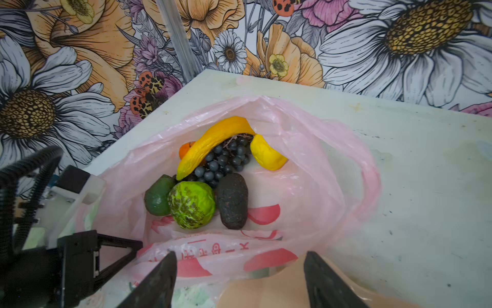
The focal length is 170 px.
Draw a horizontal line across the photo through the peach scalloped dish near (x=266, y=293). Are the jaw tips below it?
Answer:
No.
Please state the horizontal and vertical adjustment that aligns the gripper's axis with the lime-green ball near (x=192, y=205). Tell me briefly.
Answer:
Go 2.9 inches left and 3.1 inches down.
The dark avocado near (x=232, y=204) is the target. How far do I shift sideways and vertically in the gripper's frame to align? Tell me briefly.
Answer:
The gripper should go 0.6 inches left and 3.3 inches down.
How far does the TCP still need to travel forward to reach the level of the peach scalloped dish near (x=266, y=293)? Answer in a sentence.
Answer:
Along the tool axis, the peach scalloped dish near (x=266, y=293) sits beyond the tool tip by 1.7 inches.
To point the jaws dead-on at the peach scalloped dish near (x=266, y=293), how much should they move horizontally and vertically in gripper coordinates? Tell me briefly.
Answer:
Go 1.0 inches right and 4.3 inches down.
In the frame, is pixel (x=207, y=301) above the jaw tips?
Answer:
No.
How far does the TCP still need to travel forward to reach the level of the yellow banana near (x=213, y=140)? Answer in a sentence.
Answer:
Along the tool axis, the yellow banana near (x=213, y=140) sits beyond the tool tip by 8.8 inches.
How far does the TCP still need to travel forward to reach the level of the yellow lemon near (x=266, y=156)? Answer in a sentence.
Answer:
Along the tool axis, the yellow lemon near (x=266, y=156) sits beyond the tool tip by 8.4 inches.
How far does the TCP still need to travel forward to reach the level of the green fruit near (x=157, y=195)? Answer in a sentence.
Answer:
Along the tool axis, the green fruit near (x=157, y=195) sits beyond the tool tip by 6.6 inches.
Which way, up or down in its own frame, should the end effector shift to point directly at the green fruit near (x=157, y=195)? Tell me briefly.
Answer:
The gripper should go down.
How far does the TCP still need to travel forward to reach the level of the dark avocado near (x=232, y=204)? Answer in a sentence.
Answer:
Along the tool axis, the dark avocado near (x=232, y=204) sits beyond the tool tip by 5.6 inches.
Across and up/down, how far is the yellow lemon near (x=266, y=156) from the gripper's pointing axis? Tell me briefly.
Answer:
Move 1.7 inches right and 1.6 inches down.
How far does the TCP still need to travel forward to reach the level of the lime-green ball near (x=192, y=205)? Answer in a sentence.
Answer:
Along the tool axis, the lime-green ball near (x=192, y=205) sits beyond the tool tip by 5.4 inches.
